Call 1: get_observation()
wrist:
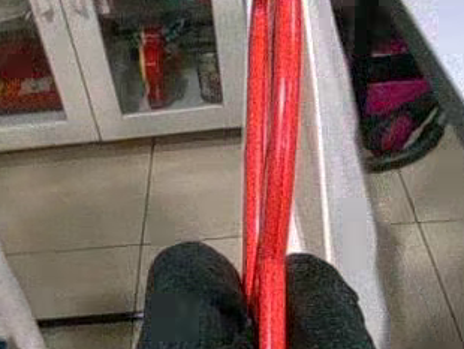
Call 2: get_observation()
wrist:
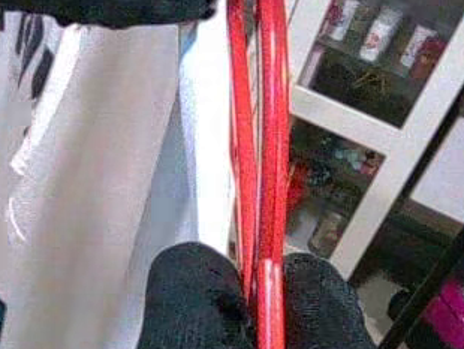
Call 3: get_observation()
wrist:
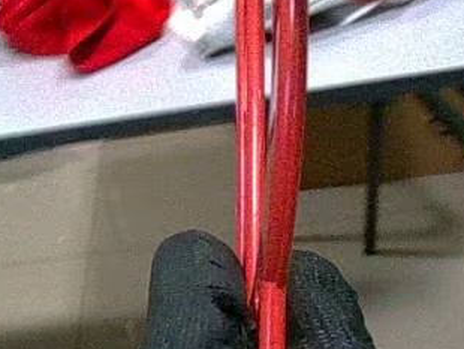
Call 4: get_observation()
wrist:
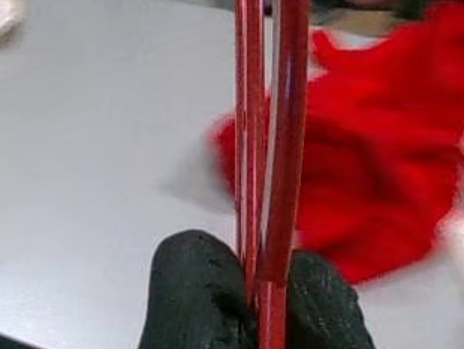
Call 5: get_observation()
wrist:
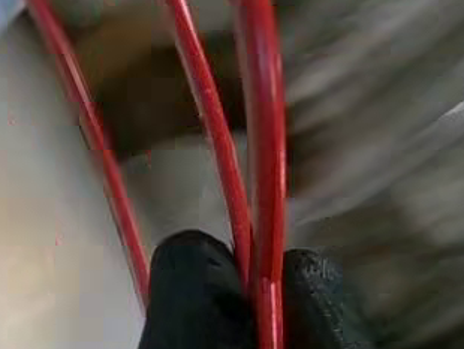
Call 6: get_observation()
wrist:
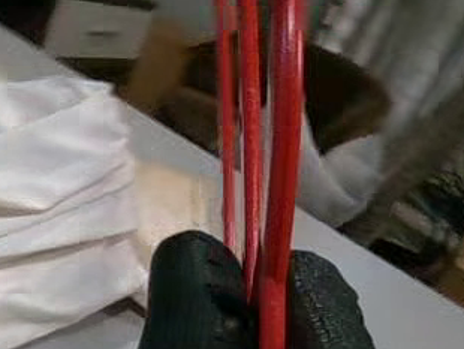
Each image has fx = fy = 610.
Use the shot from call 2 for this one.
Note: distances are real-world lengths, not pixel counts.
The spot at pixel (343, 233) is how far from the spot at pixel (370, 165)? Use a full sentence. The distance from the spot at pixel (370, 165) to the spot at pixel (343, 233) is 17.0cm.
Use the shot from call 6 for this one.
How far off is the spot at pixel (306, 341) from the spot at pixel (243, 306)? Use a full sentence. The real-world distance between the spot at pixel (243, 306) and the spot at pixel (306, 341) is approximately 0.9cm.
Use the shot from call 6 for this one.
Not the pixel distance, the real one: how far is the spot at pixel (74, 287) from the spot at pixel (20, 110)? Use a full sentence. The Euclidean distance from the spot at pixel (74, 287) to the spot at pixel (20, 110) measures 11.8cm.
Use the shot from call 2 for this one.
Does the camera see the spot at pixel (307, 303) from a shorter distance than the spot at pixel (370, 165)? yes
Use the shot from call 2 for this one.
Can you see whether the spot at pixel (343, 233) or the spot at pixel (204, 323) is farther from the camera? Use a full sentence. Comparing the spot at pixel (204, 323) and the spot at pixel (343, 233), the more distant object is the spot at pixel (343, 233).
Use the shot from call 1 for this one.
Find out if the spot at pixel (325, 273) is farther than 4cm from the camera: yes
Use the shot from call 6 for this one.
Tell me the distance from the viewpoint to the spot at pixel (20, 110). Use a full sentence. Looking through the camera, the spot at pixel (20, 110) is about 38.4cm away.
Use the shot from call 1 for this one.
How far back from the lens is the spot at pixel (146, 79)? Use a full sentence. The distance between the lens and the spot at pixel (146, 79) is 133.3cm.
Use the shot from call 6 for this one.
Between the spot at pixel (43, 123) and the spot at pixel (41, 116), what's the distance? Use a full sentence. Measured point to point, the spot at pixel (43, 123) and the spot at pixel (41, 116) are 1.6cm apart.
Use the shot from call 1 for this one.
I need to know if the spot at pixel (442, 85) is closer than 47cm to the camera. yes
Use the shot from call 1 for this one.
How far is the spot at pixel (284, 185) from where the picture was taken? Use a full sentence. The distance from the camera to the spot at pixel (284, 185) is 8.0cm.
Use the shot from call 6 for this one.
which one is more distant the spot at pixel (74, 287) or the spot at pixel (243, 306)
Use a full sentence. Checking the spot at pixel (74, 287) against the spot at pixel (243, 306), the farther from the camera turns out to be the spot at pixel (74, 287).
